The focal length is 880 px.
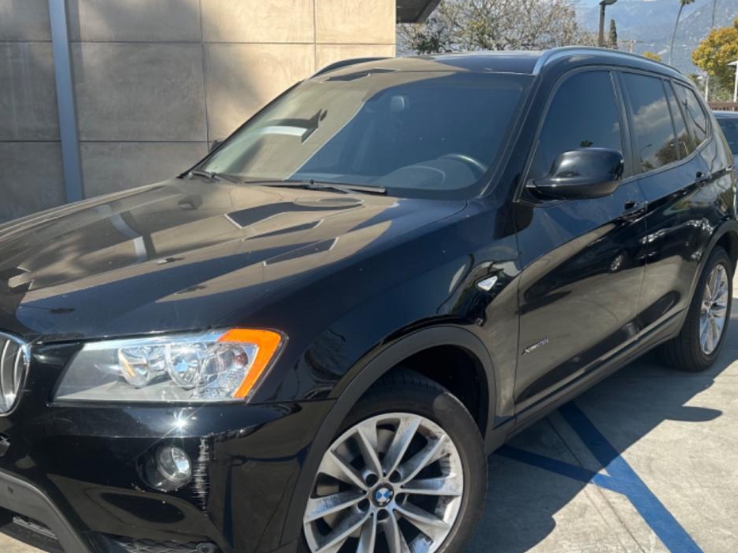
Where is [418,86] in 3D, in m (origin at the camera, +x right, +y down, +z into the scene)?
(0.23, -0.87, 4.08)

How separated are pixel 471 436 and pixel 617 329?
146 cm

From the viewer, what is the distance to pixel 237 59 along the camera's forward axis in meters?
10.8

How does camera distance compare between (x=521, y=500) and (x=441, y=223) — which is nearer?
(x=441, y=223)

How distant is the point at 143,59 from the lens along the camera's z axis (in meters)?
10.6

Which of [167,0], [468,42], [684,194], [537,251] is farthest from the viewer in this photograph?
[468,42]

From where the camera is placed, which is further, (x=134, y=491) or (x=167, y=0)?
(x=167, y=0)

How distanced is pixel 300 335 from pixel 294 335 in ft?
0.07

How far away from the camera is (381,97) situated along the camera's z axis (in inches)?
162

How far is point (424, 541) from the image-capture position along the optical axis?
9.70 ft

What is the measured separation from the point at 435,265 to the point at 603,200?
1337 millimetres

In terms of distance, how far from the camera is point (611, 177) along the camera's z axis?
137 inches

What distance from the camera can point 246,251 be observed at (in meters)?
2.81

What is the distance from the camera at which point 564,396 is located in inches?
150

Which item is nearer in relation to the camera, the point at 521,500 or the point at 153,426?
the point at 153,426

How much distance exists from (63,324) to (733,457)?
128 inches

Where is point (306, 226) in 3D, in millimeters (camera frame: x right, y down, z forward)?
(-217, -171, 3058)

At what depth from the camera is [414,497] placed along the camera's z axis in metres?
2.99

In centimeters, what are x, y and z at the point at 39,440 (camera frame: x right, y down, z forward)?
(-91, 45, 241)

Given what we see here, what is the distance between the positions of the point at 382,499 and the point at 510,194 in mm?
1284

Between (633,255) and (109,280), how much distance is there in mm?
2530

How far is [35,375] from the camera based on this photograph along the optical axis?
243cm

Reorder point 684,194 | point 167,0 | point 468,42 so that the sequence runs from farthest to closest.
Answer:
point 468,42
point 167,0
point 684,194
